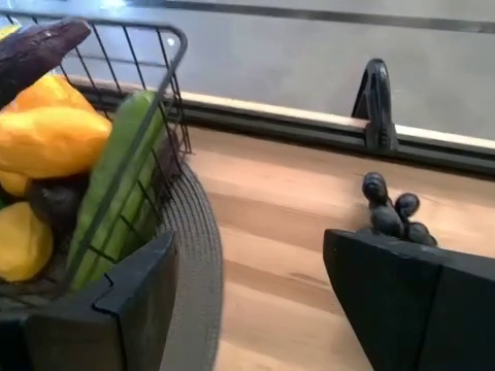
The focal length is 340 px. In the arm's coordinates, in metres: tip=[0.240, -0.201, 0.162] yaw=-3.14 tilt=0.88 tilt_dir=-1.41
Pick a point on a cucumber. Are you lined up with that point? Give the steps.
Cucumber: at (118, 176)
Going straight down, the gripper lands at: (278, 318)
Offset right in the image: about -0.080 m
Offset up in the image: about 0.060 m
Image right, in the arm's axes = (cos(yaw), sin(yaw)) = (cos(-3.14), sin(-3.14)) = (-1.000, -0.002)
Image up, in the arm's axes = (-sin(yaw), cos(yaw)) = (0.002, -1.000)
Move = offset right * image right + offset up * image up = -0.080 * (-1.000, -0.002) + 0.060 * (0.002, -1.000) = (0.080, -0.060) m
Goal = tip + move = (0.240, -0.201) + (0.080, -0.060) = (0.320, -0.261) m
Distance to move = sqrt(0.080^2 + (-0.060)^2) = 0.100 m
Lined up (within 0.02 m)? 0.100 >= 0.02, so no
